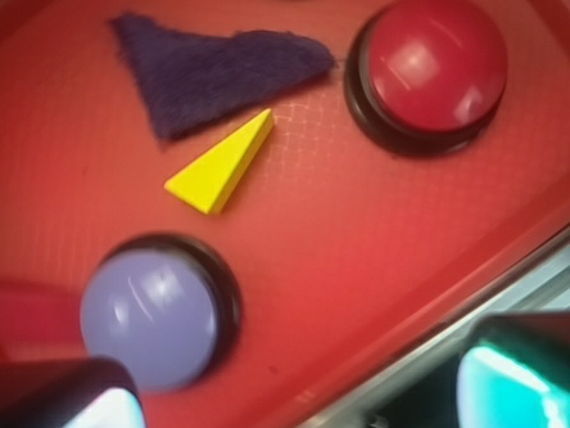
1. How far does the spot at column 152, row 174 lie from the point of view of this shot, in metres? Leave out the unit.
0.246
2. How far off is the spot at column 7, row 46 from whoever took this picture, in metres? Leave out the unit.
0.256
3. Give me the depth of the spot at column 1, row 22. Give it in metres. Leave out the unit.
0.250
